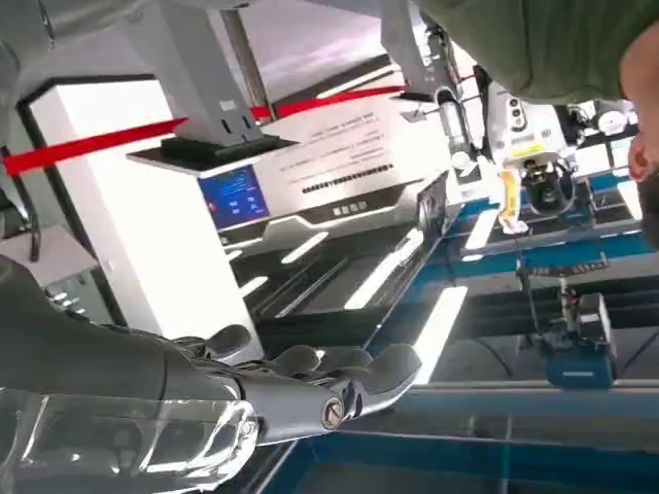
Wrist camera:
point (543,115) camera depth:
6 feet
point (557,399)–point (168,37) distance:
8 feet
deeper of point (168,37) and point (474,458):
point (474,458)
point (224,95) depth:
4 feet
